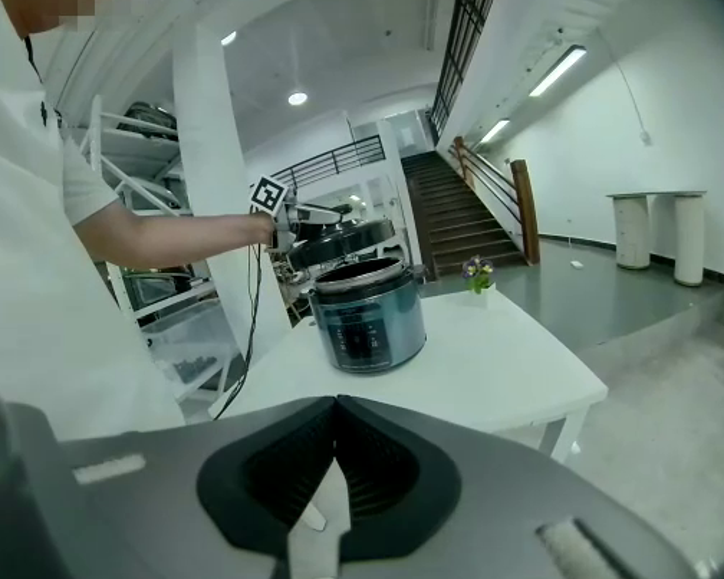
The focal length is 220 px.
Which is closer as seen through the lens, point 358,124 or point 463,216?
point 463,216

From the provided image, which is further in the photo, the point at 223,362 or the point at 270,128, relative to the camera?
the point at 270,128

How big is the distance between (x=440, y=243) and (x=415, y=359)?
299.3 centimetres

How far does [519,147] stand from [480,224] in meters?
2.325

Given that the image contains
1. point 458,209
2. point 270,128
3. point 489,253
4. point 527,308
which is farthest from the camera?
point 270,128

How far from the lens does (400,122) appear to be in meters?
5.889

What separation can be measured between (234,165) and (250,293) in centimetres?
69.7

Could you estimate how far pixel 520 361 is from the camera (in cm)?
37.3

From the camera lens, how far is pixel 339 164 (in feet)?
20.141

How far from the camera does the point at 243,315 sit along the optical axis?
0.993 m

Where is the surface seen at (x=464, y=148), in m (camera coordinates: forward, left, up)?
(3.749, -2.091, 2.791)

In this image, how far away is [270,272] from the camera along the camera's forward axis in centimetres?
113.6

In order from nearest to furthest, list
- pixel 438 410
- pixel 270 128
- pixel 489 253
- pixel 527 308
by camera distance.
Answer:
1. pixel 438 410
2. pixel 527 308
3. pixel 489 253
4. pixel 270 128

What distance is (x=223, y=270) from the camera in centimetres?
94.4

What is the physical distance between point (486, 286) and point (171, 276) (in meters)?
1.289

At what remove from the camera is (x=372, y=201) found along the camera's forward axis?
6.372m

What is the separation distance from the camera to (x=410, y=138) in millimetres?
6046

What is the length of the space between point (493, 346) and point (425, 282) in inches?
92.68

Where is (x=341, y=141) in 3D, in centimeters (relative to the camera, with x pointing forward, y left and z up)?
(586.2, 55.8, 450.0)

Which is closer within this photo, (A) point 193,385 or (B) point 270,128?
(A) point 193,385

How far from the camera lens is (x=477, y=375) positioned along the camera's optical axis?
375 mm

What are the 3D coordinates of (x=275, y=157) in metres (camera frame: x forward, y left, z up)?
(5.957, 2.680, 4.226)

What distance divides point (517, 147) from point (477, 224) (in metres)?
2.391
